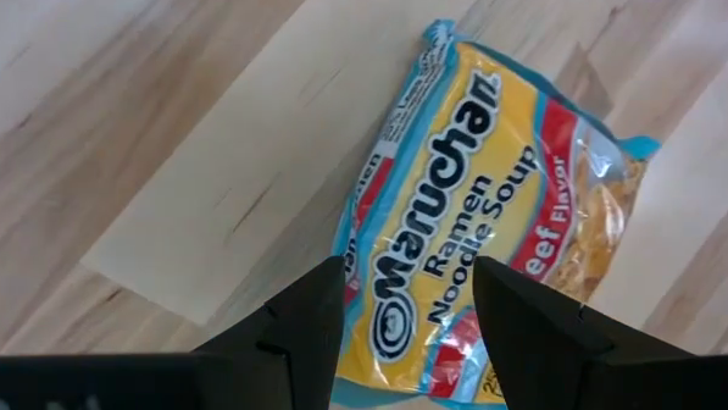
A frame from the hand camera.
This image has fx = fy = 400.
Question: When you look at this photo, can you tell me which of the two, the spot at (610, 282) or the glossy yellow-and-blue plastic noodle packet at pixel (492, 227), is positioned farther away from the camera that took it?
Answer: The spot at (610, 282).

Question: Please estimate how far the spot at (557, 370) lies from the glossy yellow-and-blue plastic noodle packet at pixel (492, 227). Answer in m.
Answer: I get 0.072 meters.

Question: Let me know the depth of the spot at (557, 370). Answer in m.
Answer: Around 0.066 meters.

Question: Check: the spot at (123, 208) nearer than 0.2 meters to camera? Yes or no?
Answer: yes

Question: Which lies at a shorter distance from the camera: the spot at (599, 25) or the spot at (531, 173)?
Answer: The spot at (531, 173) is closer.

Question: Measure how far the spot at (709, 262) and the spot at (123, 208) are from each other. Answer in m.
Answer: About 0.331 meters.

